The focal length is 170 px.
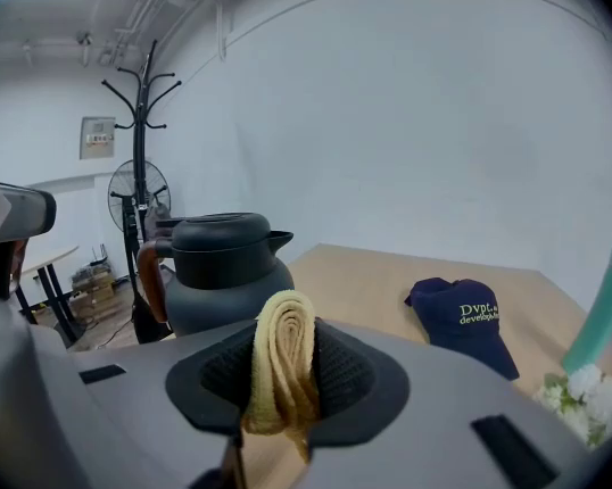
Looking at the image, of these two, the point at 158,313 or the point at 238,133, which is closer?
the point at 158,313

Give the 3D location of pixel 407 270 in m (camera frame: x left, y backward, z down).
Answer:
(-0.351, -0.559, 0.091)

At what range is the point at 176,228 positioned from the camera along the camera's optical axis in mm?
123

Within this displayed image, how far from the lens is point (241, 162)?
0.98 meters

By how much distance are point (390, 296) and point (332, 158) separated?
24.40 inches

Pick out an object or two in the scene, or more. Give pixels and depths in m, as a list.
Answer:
- folded yellow cloth (282, 369): 0.086 m

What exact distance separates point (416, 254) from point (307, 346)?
757 millimetres

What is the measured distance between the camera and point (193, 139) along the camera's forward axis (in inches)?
45.61

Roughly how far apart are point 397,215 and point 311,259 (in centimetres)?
40.6

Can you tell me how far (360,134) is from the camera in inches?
25.74

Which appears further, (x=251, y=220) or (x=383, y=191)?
(x=383, y=191)

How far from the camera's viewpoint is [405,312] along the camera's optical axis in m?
0.35

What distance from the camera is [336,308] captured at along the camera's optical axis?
38.1cm

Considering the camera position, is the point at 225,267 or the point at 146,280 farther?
the point at 146,280

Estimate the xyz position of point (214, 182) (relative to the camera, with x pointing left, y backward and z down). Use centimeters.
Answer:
(68.8, -114.7, -46.6)

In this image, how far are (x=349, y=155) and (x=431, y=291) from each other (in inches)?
24.54

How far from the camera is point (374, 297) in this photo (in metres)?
0.42

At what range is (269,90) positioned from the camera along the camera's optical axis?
2.494 feet
